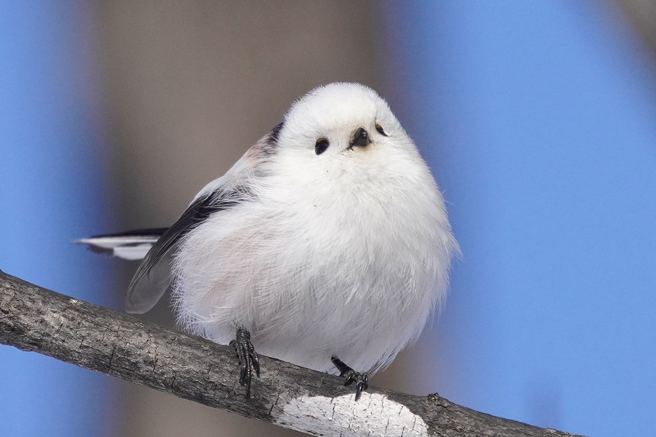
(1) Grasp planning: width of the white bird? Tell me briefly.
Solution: My estimate is 0.058 metres.
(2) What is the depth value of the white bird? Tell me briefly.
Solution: Depth: 0.171 metres.
